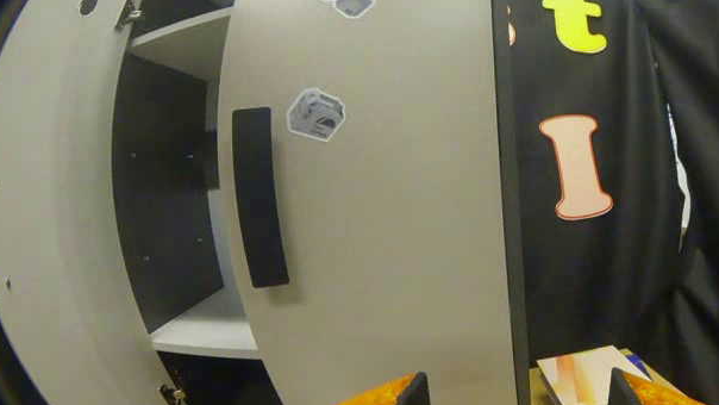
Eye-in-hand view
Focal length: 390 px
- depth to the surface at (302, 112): 33.0 centimeters.
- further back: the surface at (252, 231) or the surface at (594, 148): The surface at (594, 148).
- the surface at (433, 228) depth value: 34.4 centimeters.
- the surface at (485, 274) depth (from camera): 34.8 centimeters.
